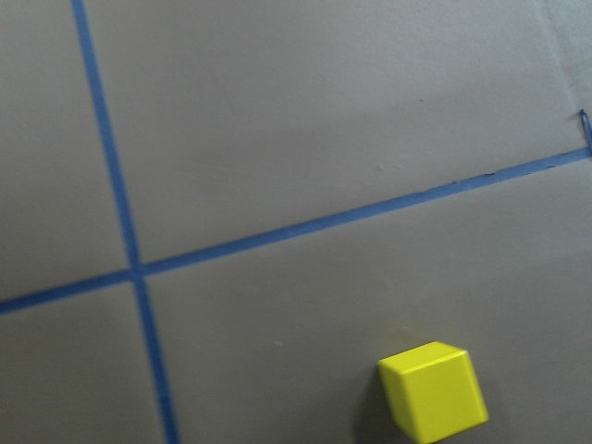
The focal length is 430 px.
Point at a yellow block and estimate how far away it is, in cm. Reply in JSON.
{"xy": [435, 398], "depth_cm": 28.5}
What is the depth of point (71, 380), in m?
0.31
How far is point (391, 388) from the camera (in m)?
0.31
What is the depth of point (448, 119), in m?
0.37
